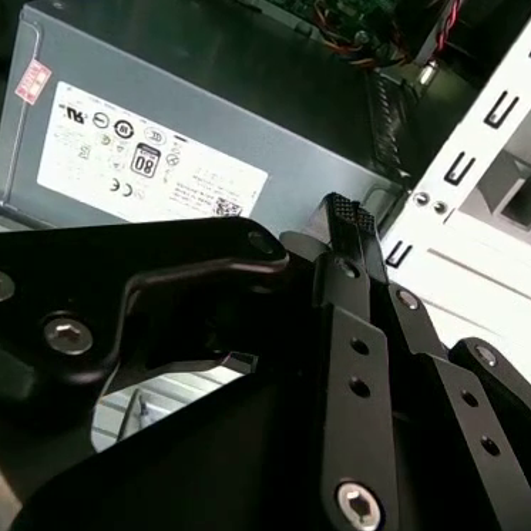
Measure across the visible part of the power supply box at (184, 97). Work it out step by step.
True span ~ 16.7 cm
Opposite edges: (7, 92), (389, 103)
Span in the image = sqrt((389 - 7)**2 + (103 - 92)**2) = 382 px
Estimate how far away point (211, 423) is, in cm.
7.7
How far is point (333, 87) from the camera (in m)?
0.258
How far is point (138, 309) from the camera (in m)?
0.092
